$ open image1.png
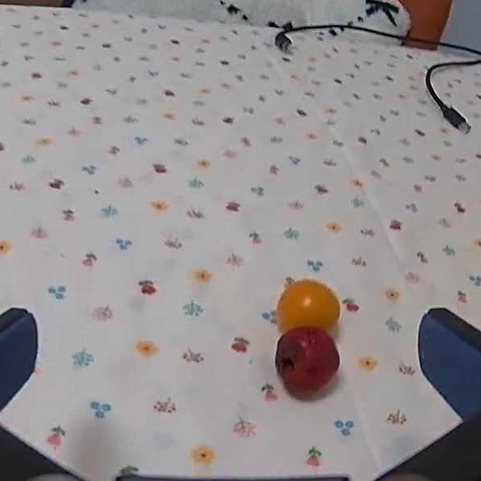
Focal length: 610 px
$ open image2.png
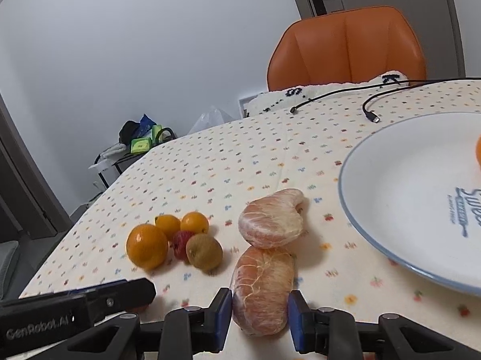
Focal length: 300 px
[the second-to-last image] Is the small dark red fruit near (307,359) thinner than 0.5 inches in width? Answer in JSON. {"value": false}
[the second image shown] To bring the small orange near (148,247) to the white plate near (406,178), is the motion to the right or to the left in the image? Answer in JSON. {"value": "right"}
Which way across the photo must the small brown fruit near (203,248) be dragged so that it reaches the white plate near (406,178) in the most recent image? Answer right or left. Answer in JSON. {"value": "right"}
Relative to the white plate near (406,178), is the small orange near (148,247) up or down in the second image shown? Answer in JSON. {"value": "down"}
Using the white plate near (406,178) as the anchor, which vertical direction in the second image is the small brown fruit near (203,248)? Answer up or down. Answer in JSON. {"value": "down"}
